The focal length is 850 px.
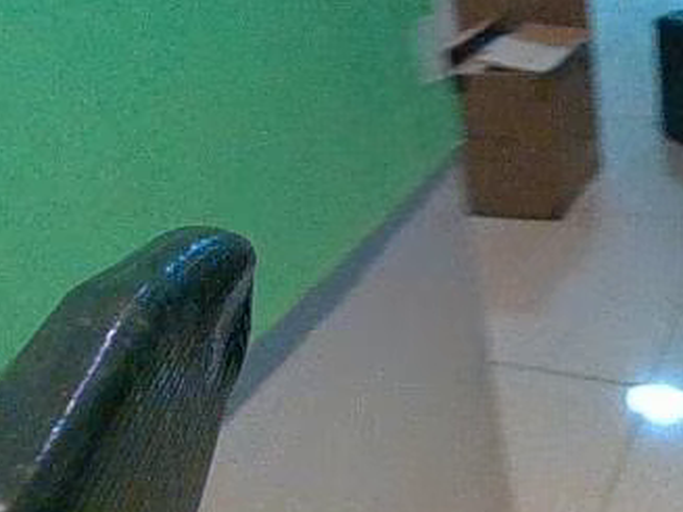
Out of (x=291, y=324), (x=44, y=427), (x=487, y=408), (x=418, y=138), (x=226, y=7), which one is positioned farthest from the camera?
(x=487, y=408)

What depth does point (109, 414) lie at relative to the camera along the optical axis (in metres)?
0.070

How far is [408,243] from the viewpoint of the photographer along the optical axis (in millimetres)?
557

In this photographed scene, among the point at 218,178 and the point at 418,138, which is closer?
the point at 218,178

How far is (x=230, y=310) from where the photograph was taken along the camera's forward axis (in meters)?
0.095

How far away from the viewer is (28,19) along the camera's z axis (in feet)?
1.000

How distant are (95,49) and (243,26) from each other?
8.5 cm

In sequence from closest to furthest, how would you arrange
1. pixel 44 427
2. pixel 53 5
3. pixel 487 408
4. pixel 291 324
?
pixel 44 427, pixel 53 5, pixel 291 324, pixel 487 408

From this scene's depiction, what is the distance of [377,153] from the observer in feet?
1.654

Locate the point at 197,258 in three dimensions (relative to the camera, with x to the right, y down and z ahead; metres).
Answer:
(-0.015, 0.000, 0.090)

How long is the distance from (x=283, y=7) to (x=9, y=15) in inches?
5.88

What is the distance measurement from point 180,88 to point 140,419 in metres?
0.308

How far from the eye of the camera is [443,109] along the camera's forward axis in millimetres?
565

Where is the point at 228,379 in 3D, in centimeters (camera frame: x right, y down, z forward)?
(-1.2, 1.4, 9.9)

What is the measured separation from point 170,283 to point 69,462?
2.2 centimetres

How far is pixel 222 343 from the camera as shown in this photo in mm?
95

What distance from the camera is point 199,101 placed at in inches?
14.84

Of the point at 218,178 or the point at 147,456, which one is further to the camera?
the point at 218,178

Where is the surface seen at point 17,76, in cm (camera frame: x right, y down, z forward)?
(-11.0, -6.2, 30.4)

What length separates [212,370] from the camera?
0.301 ft

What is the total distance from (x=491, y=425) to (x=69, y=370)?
0.666m

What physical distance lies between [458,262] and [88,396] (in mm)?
560

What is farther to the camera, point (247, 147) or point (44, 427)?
point (247, 147)
